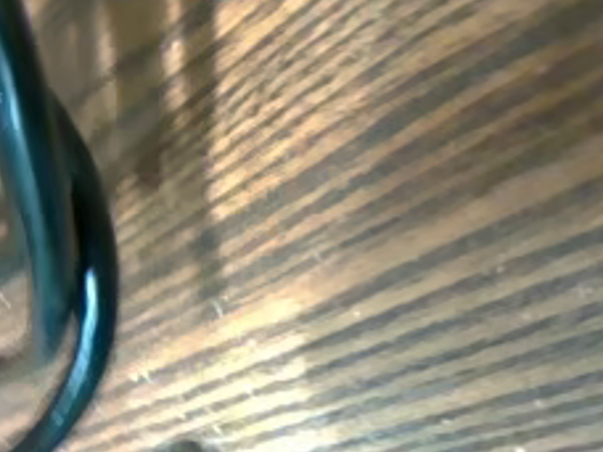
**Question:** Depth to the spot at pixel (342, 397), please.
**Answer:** Close to 0.121 m.

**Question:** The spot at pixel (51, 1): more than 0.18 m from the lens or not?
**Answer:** Nope

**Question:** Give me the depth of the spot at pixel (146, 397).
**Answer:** I'd estimate 0.147 m.

